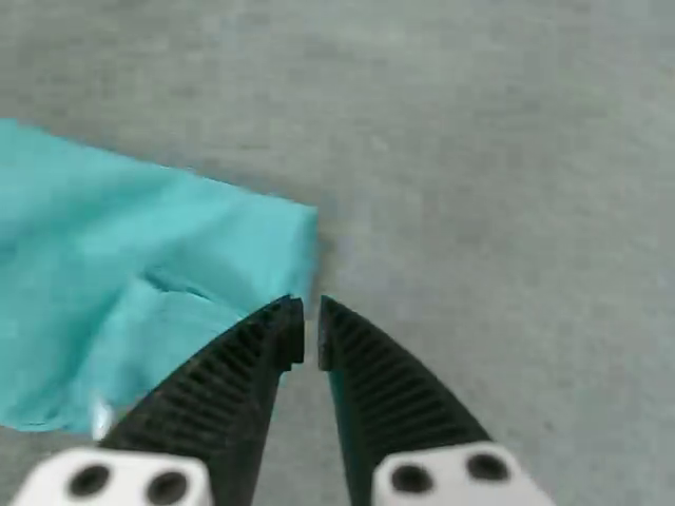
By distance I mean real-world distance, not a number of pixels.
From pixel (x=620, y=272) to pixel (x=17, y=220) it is 368 millimetres.
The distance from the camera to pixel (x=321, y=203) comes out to 279 millimetres.
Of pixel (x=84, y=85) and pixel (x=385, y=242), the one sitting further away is pixel (x=385, y=242).
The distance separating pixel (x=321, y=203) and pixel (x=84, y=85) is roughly 137 millimetres.
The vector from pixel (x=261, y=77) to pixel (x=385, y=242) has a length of 119 millimetres.
